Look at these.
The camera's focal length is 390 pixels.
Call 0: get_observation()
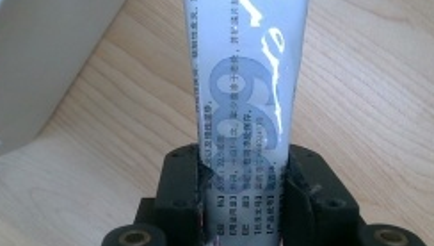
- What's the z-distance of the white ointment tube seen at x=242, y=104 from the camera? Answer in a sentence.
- The distance between the lens and the white ointment tube seen at x=242, y=104 is 8.4 centimeters.
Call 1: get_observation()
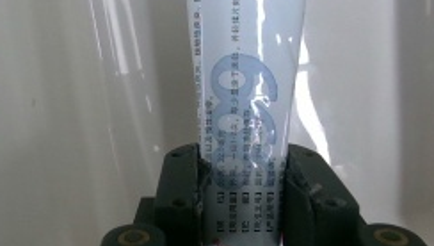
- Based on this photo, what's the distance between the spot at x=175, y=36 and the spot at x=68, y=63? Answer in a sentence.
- Taking depth into account, the spot at x=175, y=36 and the spot at x=68, y=63 are 4.8 centimeters apart.
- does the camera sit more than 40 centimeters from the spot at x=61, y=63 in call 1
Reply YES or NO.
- NO
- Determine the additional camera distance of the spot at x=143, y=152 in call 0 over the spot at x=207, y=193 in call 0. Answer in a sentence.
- The depth gap between the spot at x=207, y=193 in call 0 and the farther spot at x=143, y=152 in call 0 is 15.3 centimeters.
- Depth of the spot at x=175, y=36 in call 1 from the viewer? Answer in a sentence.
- The distance from the camera to the spot at x=175, y=36 in call 1 is 17.2 centimeters.
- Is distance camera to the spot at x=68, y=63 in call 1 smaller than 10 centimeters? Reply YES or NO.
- NO
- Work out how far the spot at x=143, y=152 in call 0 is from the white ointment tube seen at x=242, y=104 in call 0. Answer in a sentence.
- The Euclidean distance from the spot at x=143, y=152 in call 0 to the white ointment tube seen at x=242, y=104 in call 0 measures 17.0 centimeters.
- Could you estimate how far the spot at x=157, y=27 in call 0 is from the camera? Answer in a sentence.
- The z-distance from the camera to the spot at x=157, y=27 in call 0 is 23.6 centimeters.
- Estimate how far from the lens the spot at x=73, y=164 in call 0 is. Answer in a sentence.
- The camera's distance to the spot at x=73, y=164 in call 0 comes out to 24.6 centimeters.
